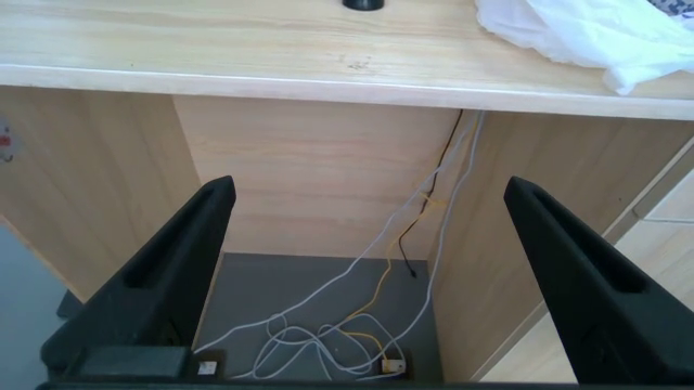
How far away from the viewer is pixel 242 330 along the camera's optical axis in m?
1.175

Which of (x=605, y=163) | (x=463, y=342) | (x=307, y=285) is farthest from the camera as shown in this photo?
(x=307, y=285)

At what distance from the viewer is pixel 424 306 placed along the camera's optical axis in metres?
1.236

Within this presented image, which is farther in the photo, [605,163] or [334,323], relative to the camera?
[334,323]

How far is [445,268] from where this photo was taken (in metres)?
1.130

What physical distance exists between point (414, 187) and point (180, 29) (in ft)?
2.742

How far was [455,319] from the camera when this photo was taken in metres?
1.020

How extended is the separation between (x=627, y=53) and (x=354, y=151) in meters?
0.742

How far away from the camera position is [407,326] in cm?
119.4

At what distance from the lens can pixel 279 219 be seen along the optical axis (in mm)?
1211

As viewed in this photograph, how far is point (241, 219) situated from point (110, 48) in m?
0.932

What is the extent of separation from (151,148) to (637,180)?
0.889 metres

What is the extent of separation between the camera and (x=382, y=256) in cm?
134.0

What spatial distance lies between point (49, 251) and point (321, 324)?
814mm

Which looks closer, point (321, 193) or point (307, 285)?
point (321, 193)

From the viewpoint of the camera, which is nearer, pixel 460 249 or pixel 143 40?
pixel 143 40

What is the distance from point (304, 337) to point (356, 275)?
0.280 meters

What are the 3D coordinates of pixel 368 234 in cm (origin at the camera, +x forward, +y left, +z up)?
(125.8, -7.2, -11.5)

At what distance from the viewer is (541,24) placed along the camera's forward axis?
341mm

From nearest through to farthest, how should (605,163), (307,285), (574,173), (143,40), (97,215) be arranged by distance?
(143,40) < (605,163) < (574,173) < (97,215) < (307,285)

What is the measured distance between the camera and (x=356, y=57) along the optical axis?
0.328 m

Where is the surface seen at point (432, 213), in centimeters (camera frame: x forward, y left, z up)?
(116.1, -27.3, -3.9)

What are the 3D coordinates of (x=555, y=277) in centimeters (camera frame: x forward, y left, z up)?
(10.5, -6.1, -2.2)
